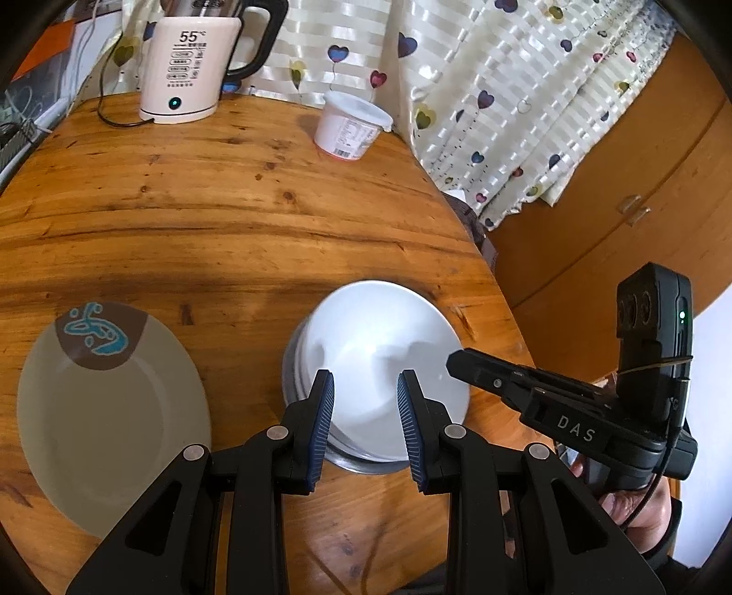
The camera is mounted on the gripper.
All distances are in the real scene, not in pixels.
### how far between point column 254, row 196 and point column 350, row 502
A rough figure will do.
309 mm

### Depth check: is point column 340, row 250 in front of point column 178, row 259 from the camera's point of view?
nope

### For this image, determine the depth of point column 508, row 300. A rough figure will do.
1026 mm

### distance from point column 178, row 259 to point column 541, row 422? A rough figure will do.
276 mm

